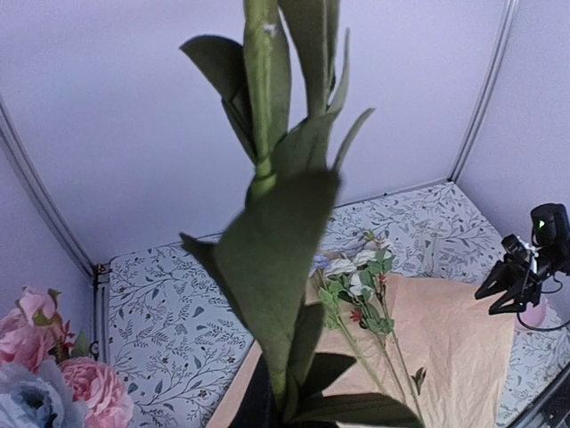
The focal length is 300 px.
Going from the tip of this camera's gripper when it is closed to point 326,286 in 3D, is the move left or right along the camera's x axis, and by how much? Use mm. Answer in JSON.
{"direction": "right", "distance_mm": 94}

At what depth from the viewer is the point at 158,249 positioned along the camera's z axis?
73.8 centimetres

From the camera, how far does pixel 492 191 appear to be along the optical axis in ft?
2.714

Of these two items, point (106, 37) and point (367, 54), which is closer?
point (106, 37)

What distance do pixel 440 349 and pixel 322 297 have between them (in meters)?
0.279

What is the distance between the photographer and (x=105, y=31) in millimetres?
373

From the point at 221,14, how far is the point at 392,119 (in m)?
0.485

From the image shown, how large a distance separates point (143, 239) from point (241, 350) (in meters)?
0.368

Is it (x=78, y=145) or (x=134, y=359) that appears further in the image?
(x=134, y=359)

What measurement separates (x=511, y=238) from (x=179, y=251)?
0.718m

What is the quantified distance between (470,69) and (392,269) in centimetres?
59.7

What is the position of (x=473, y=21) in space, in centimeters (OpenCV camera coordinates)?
(48.8, -48.0, 56.7)

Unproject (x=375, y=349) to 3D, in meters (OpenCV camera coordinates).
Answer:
(0.191, 0.286, 0.561)

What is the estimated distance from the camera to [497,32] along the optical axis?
605mm

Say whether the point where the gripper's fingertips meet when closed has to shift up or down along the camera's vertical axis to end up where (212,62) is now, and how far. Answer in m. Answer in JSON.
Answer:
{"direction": "up", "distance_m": 0.085}

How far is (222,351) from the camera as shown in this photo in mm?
562

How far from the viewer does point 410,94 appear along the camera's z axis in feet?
2.218

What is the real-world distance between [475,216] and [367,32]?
65.4cm

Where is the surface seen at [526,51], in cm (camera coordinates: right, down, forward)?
(66.8, -43.3, 56.3)

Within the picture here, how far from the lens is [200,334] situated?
584 millimetres

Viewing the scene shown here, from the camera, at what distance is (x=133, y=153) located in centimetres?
54.5

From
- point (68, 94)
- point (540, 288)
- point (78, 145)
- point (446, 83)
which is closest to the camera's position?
point (540, 288)

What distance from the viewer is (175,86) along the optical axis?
0.488 meters

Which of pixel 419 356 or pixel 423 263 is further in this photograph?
pixel 423 263

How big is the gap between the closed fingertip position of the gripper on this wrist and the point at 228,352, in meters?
0.534

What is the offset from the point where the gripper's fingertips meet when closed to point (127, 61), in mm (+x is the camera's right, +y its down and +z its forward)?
(-259, -301, 329)

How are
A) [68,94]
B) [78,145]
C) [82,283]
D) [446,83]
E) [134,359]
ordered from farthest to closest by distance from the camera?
[446,83], [82,283], [134,359], [78,145], [68,94]
